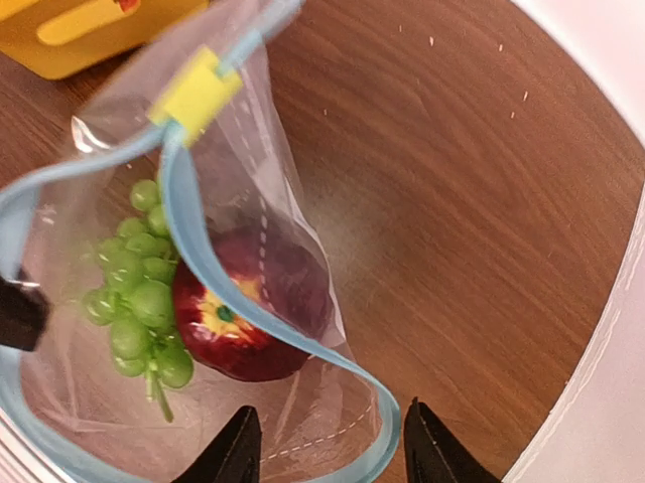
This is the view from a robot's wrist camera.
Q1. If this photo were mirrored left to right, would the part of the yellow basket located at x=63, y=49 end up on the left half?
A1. no

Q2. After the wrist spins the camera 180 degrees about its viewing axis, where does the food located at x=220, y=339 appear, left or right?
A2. right

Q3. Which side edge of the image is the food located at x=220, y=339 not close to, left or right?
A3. right

